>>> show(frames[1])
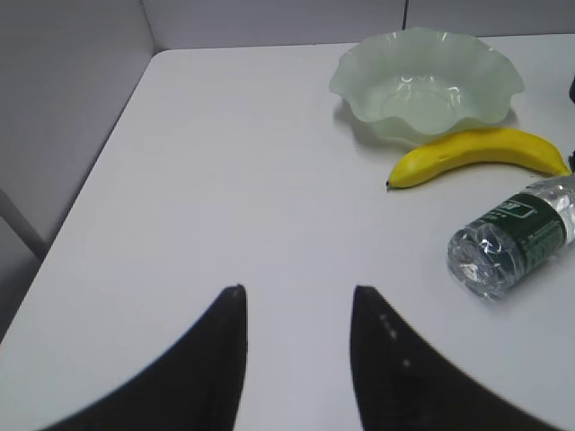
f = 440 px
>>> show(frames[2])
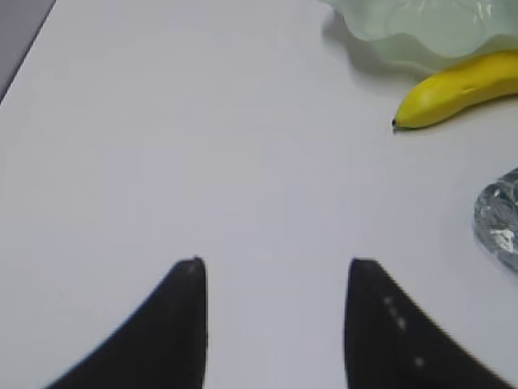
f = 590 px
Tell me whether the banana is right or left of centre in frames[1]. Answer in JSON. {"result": "right"}
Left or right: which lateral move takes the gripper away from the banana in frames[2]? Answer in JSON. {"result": "left"}
